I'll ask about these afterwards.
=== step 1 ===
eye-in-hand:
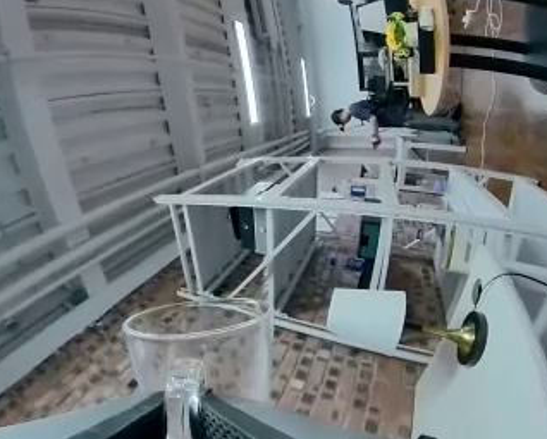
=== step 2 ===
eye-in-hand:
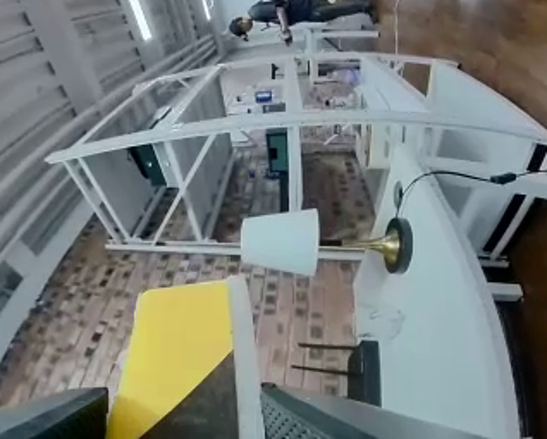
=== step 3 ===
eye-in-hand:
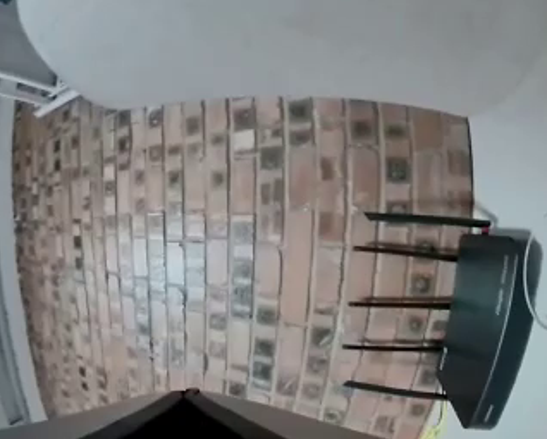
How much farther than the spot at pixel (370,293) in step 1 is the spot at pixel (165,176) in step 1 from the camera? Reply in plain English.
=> Seen from the camera, the spot at pixel (165,176) in step 1 lies further off than the spot at pixel (370,293) in step 1 by about 7.6 ft.
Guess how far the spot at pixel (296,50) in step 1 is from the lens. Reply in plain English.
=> Seen from the camera, the spot at pixel (296,50) in step 1 lies at a depth of 17.0 ft.
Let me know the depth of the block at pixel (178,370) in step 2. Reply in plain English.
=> The block at pixel (178,370) in step 2 appears at a camera distance of 0.3 ft.
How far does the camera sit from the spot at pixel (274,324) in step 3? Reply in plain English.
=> The camera depth at the spot at pixel (274,324) in step 3 is 2.2 ft.
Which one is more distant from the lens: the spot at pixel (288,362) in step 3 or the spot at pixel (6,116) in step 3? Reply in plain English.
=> For the spot at pixel (288,362) in step 3 versus the spot at pixel (6,116) in step 3, the deeper object is the spot at pixel (6,116) in step 3.
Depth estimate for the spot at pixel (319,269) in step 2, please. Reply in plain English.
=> The camera sees the spot at pixel (319,269) in step 2 at a depth of 4.4 ft.
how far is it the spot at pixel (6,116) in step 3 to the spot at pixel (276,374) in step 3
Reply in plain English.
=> In the real scene, the spot at pixel (6,116) in step 3 and the spot at pixel (276,374) in step 3 are separated by 6.4 ft, point to point.
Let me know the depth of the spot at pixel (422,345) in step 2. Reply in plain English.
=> The picture puts the spot at pixel (422,345) in step 2 at a depth of 1.8 ft.
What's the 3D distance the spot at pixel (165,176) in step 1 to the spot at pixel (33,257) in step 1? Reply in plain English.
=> Measured in 3D, the distance from the spot at pixel (165,176) in step 1 to the spot at pixel (33,257) in step 1 is 6.2 ft.
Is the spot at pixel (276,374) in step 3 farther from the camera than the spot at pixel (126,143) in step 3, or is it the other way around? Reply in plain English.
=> Of the spot at pixel (276,374) in step 3 and the spot at pixel (126,143) in step 3, the more distant from the viewpoint is the spot at pixel (126,143) in step 3.
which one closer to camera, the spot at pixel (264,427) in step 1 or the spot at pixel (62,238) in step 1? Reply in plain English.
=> Of the spot at pixel (62,238) in step 1 and the spot at pixel (264,427) in step 1, the one nearer the lens is the spot at pixel (264,427) in step 1.
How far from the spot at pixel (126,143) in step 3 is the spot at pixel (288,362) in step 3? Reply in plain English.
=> Taking depth into account, the spot at pixel (288,362) in step 3 and the spot at pixel (126,143) in step 3 are 2.8 ft apart.
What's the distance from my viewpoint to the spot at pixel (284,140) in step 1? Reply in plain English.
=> Relative to the camera, the spot at pixel (284,140) in step 1 sits at a depth of 17.8 ft.
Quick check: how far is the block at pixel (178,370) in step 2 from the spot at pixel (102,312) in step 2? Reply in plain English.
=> Measured in 3D, the distance from the block at pixel (178,370) in step 2 to the spot at pixel (102,312) in step 2 is 4.7 ft.
